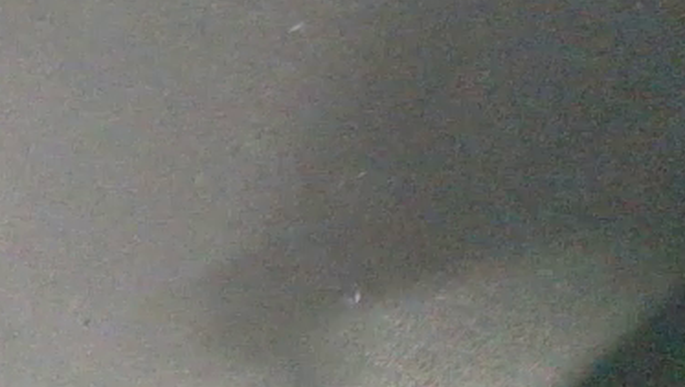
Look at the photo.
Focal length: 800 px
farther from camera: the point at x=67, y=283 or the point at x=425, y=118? The point at x=67, y=283.
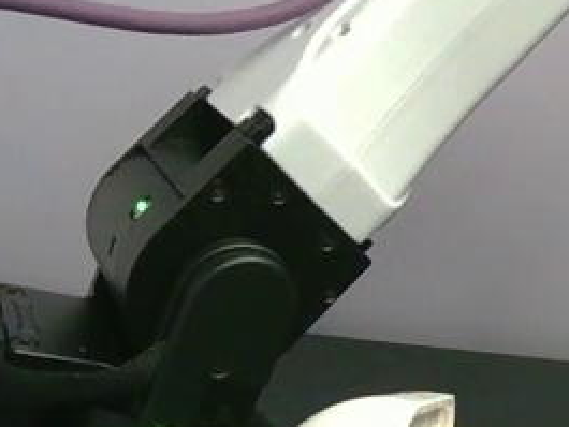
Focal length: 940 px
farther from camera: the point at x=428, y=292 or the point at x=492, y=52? The point at x=428, y=292.
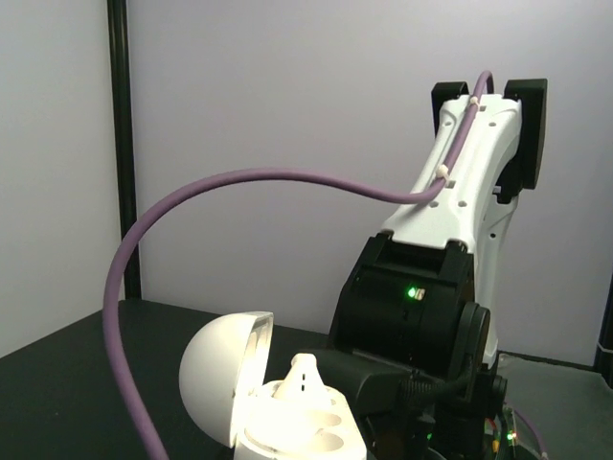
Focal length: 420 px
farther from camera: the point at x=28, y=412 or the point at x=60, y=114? The point at x=60, y=114.
